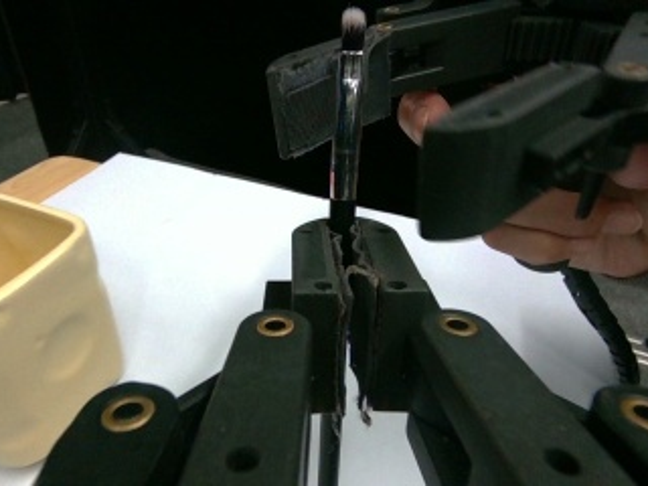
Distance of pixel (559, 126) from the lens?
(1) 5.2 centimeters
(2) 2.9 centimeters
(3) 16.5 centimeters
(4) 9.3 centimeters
(4)

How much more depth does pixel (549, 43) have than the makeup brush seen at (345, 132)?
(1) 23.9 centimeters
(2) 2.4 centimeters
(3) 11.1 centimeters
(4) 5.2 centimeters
(4)

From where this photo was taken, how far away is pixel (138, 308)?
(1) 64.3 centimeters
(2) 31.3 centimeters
(2)

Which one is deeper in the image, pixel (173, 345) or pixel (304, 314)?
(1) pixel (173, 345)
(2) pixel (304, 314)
(1)

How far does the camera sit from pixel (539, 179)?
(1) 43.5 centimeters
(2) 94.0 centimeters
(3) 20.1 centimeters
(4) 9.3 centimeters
(4)

